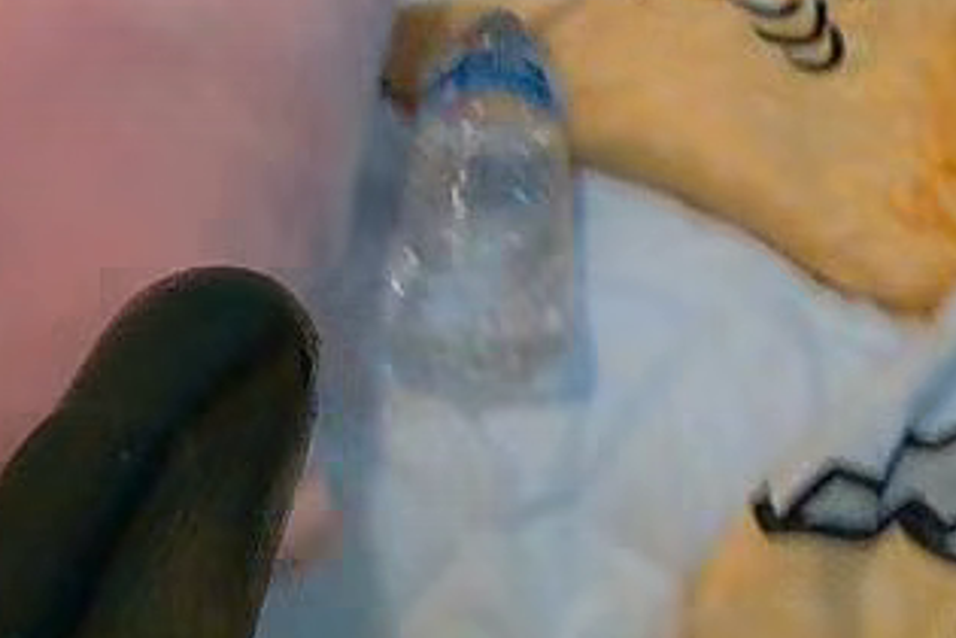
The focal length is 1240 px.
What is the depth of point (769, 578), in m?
0.338
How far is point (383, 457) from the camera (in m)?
0.371
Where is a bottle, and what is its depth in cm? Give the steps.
Location: (481, 259)
Endpoints: (402, 205), (572, 205)
Apparent span = 572 - 402 = 170 px
Real span ≈ 6.3 cm
Depth = focal length × real span / apparent span = 1240 × 6.3 / 170 = 46.0 cm
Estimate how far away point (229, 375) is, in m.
0.083
